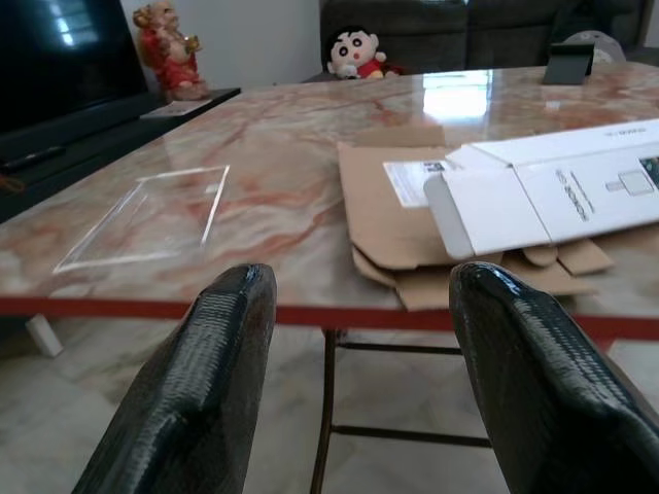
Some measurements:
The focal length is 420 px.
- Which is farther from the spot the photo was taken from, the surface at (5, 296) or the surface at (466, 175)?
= surface at (5, 296)
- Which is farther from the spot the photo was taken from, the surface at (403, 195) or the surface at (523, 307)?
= surface at (403, 195)
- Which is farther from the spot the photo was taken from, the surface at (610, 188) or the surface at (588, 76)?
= surface at (588, 76)
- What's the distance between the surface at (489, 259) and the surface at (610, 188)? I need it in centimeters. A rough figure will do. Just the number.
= 11
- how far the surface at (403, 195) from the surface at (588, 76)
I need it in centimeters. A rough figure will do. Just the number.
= 65
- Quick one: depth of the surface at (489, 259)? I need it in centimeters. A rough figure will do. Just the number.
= 24
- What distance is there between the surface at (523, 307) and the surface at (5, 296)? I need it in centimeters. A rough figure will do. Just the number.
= 35
